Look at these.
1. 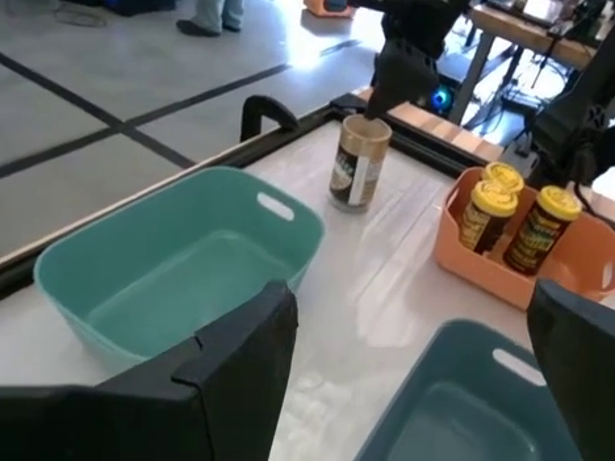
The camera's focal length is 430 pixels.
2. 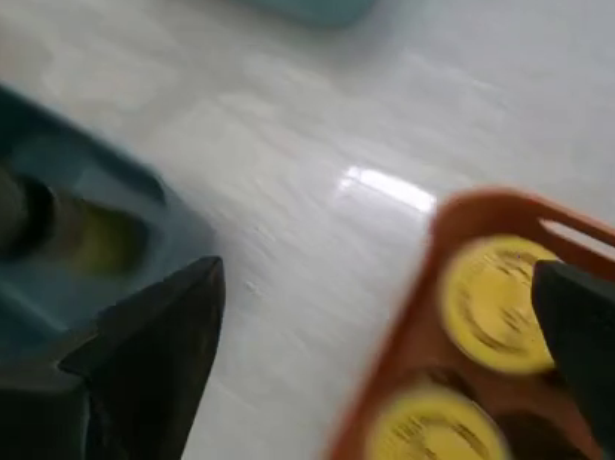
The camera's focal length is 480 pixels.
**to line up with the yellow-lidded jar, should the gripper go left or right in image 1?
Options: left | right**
right

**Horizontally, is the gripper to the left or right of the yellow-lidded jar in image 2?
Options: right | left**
left

